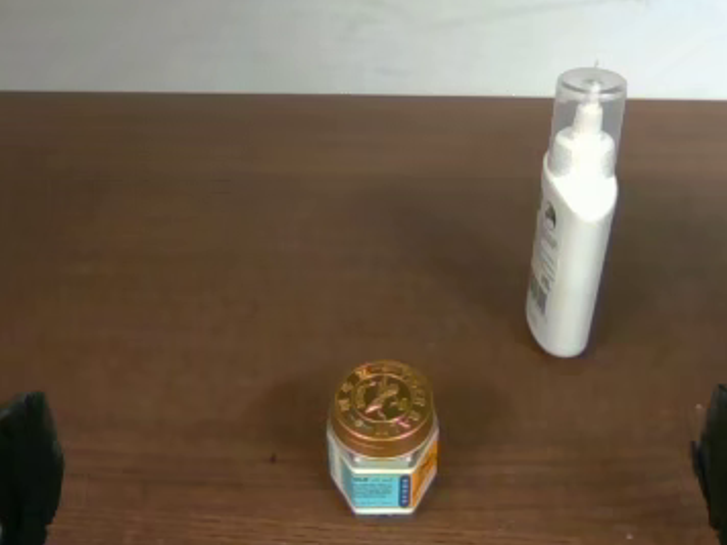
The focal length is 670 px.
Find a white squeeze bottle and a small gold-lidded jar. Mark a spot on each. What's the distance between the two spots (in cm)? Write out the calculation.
White squeeze bottle: at (580, 188), depth ≈ 29.6 cm
Small gold-lidded jar: at (380, 431), depth ≈ 24.8 cm
Gap in the image plane ≈ 12.7 cm
Depth gap = 29.6 − 24.8 = 4.8 cm
Straight-line distance = √(gap in the image plane² + depth gap²) = √(12.7² + 4.8²) = 13.6 cm
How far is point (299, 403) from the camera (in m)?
0.318
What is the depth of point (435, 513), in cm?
26.8
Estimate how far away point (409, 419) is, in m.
0.250
